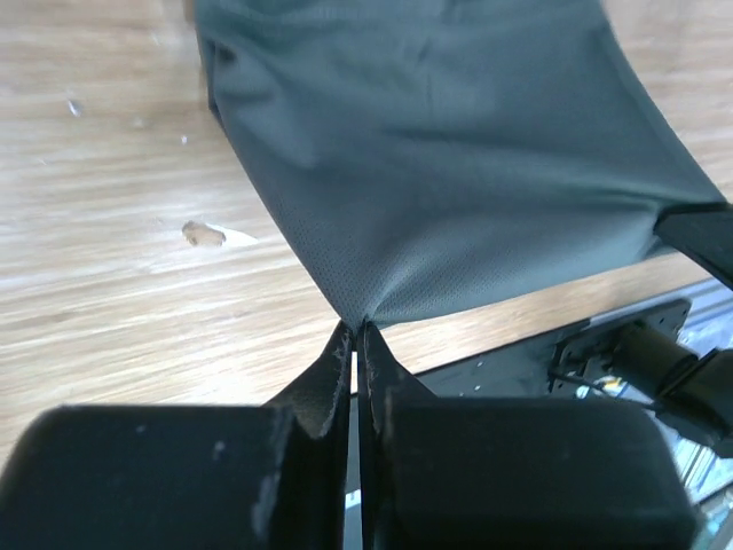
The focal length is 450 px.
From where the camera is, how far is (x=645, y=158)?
0.235 meters

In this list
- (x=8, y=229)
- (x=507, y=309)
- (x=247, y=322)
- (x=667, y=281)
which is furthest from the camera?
(x=667, y=281)

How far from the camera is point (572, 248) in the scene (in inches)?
7.82

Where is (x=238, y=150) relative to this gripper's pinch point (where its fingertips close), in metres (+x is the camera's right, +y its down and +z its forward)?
(-0.053, -0.073, 0.046)

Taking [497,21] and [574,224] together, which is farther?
[497,21]

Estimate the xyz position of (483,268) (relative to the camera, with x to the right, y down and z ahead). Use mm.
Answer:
(45, -3, 175)

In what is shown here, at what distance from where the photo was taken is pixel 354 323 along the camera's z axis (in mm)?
144

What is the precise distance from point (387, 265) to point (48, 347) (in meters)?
0.191

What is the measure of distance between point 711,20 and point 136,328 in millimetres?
451

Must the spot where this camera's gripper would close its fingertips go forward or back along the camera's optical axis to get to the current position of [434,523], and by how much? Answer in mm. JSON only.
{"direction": "back", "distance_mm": 116}

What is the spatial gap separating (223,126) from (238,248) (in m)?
0.070

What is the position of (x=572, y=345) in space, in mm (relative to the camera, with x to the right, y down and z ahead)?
(197, 66, 432)

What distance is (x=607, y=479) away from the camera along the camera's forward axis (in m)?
0.031

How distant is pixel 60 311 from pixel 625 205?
288 millimetres

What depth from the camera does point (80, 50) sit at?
183 mm

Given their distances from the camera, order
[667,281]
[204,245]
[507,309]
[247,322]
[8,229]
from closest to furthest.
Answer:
1. [8,229]
2. [204,245]
3. [247,322]
4. [507,309]
5. [667,281]

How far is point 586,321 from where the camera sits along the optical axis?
0.441 m

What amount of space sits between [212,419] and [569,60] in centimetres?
30.2

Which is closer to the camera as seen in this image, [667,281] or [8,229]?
[8,229]

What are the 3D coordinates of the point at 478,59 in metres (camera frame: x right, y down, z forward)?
(0.062, -0.122, 0.249)

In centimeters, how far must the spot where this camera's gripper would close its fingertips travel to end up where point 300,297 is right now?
13.9

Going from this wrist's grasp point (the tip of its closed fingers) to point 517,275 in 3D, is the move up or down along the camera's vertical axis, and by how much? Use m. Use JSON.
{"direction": "up", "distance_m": 0.019}

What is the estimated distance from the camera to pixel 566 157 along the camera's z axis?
23.3 centimetres

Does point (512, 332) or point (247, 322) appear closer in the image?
point (247, 322)

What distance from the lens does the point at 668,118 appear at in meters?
0.360

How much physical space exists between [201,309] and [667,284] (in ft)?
1.555

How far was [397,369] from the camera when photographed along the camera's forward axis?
102 mm
